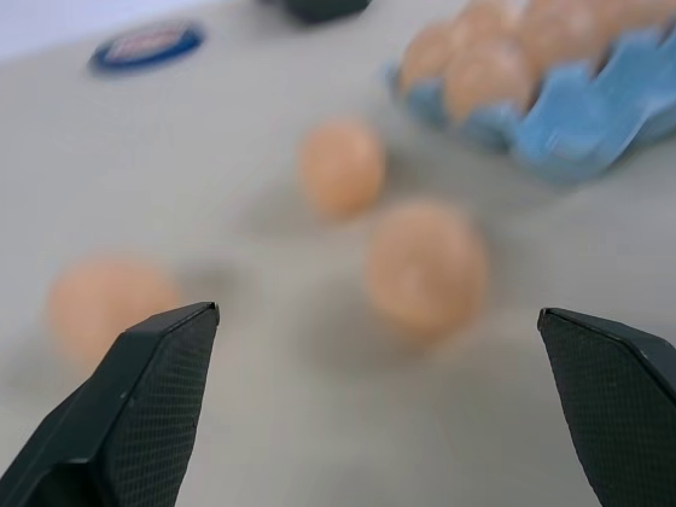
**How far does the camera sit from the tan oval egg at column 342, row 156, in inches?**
8.1 in

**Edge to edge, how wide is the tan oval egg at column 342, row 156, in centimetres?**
3.9 cm

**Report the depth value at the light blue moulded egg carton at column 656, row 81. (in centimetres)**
22.0 cm

